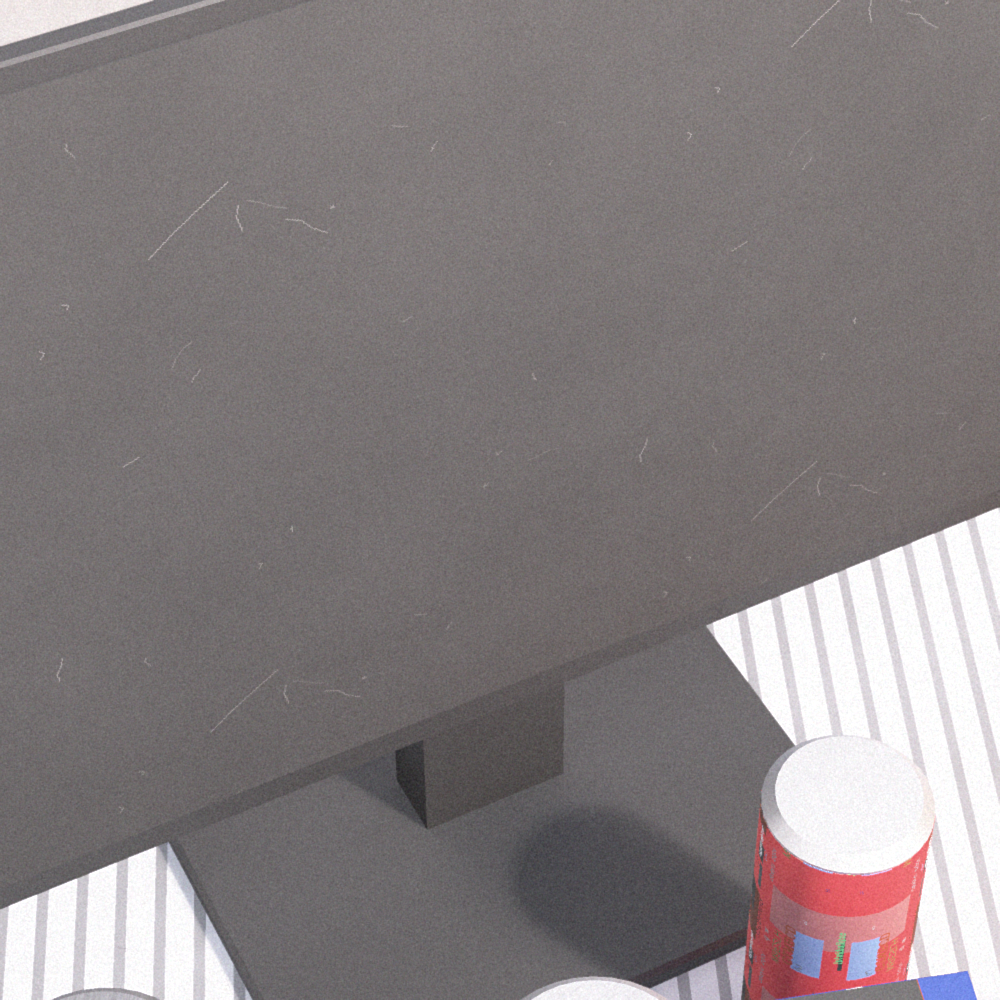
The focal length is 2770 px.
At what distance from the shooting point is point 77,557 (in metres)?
0.797

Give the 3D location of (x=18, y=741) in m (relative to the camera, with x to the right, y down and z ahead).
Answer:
(-0.146, 0.073, 0.838)

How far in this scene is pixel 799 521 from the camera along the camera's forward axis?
3.127ft

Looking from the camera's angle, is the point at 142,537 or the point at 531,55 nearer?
the point at 531,55

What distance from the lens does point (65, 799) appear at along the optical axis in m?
0.866

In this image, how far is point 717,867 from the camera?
976 mm

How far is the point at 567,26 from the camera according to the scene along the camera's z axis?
2.459 feet

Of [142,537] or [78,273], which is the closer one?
[78,273]

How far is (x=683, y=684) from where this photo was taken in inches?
40.72

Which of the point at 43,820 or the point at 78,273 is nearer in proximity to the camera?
the point at 78,273

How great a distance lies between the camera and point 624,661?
3.420 ft

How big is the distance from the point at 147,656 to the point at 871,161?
0.876ft

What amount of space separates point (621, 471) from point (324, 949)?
0.664 ft

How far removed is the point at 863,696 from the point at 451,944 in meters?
0.194

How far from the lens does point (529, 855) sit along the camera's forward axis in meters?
0.981

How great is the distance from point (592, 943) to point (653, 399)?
0.203 metres

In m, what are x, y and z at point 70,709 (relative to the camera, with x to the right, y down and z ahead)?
(-0.130, 0.063, 0.839)

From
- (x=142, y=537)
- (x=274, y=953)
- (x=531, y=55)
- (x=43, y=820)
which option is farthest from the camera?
(x=274, y=953)

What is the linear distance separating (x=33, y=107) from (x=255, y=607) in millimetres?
213

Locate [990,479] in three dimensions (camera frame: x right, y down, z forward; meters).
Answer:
(0.175, -0.007, 0.991)

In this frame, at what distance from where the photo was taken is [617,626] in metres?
0.944

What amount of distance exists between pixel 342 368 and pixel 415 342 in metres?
0.023

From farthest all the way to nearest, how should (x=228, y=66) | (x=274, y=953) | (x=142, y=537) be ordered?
(x=274, y=953)
(x=142, y=537)
(x=228, y=66)
